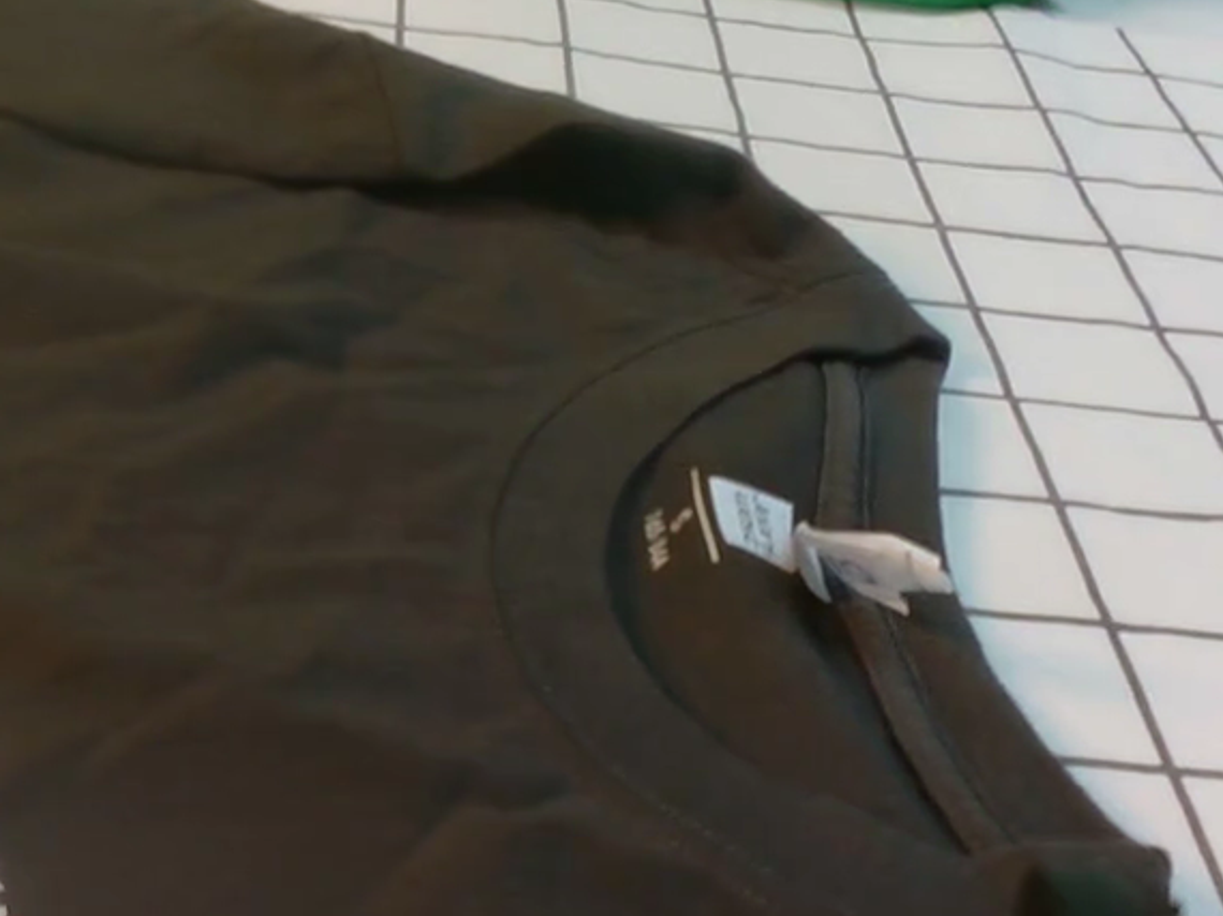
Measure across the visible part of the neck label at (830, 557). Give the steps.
Physical span ≈ 4.7 cm
Endpoints: (712, 517), (938, 594)
Apparent span = √((938 - 712)² + (594 - 517)²) = 239 px
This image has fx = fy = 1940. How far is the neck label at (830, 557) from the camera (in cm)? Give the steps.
Depth = focal length · physical span / apparent span = 1940 · 4.7 / 239 = 38.2 cm
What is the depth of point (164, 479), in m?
0.384
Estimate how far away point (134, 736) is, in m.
0.330
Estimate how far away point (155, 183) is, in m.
0.468
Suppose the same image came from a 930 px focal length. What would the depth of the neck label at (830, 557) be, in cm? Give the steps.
Depth = focal length · physical span / apparent span = 930 · 4.7 / 239 = 18.3 cm
